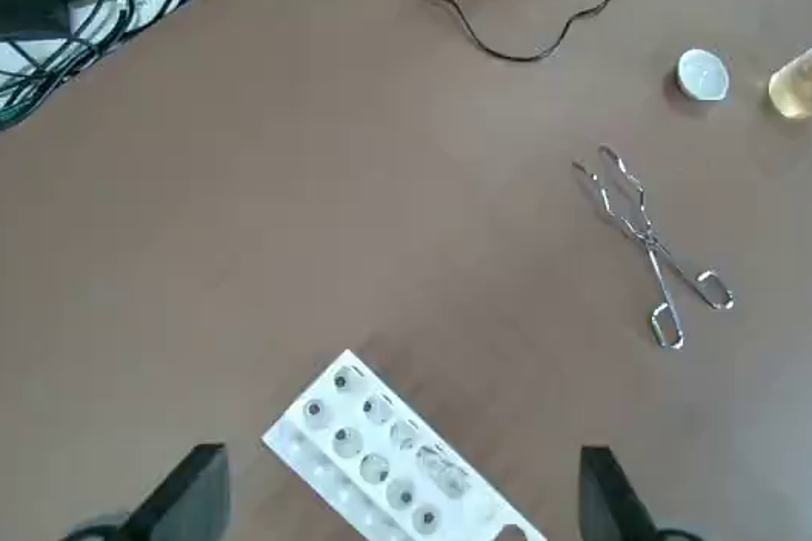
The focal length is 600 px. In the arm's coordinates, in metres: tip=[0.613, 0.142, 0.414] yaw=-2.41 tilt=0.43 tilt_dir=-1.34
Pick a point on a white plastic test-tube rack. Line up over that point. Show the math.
White plastic test-tube rack: pixel (349, 437)
Going straight down, the gripper lands at: (345, 428)
Error right in the image ≈ 0.005 m
Error up in the image ≈ -0.007 m
Image right, in the arm's axes = (cos(yaw), sin(yaw)) = (cos(-2.41), sin(-2.41)) = (-0.744, -0.668)
Image up, in the arm's axes = (-sin(yaw), cos(yaw)) = (0.668, -0.744)
Move = error right × image right + error up × image up = 0.005 × (-0.744, -0.668) + (-0.007) × (0.668, -0.744) = (-0.008, 0.002) m
Goal = tip + move = (0.613, 0.142) + (-0.008, 0.002) = (0.605, 0.144) m
Length of the move = √((-0.008)² + 0.002²) = 0.008 m
Lined up already (within 0.02 m)? 0.008 < 0.02, so yes
